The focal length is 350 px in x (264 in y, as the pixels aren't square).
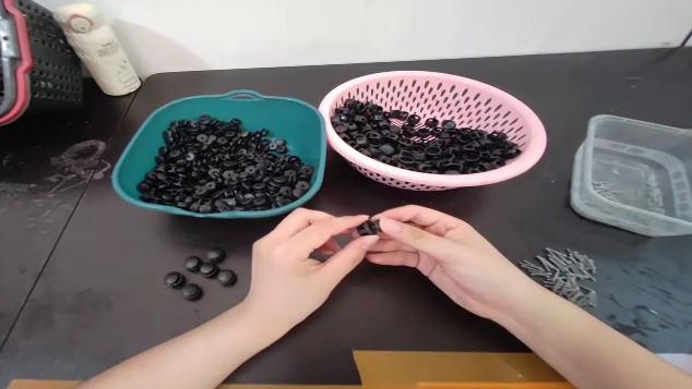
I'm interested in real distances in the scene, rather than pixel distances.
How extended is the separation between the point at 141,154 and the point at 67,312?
212 millimetres

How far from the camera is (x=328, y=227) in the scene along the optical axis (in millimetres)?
287

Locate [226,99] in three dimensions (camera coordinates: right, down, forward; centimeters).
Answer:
(-14.7, -15.5, 39.3)

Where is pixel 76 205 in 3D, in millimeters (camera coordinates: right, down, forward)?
(-324, 24, 370)

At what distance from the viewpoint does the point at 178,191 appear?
355mm

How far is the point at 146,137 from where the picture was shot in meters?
0.352

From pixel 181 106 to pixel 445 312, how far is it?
15.93 inches

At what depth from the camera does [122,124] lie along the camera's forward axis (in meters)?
0.460

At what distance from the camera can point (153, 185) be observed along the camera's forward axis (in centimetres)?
34.3

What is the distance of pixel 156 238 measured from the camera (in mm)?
360

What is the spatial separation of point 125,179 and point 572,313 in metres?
0.386

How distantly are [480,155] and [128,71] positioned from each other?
534 mm

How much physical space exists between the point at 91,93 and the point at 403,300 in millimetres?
591

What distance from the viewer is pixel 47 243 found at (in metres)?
0.341

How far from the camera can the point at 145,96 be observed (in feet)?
1.684

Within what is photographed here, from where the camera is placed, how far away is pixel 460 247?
0.294 m

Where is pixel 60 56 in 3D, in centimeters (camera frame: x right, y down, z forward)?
(-40.3, -25.7, 38.3)
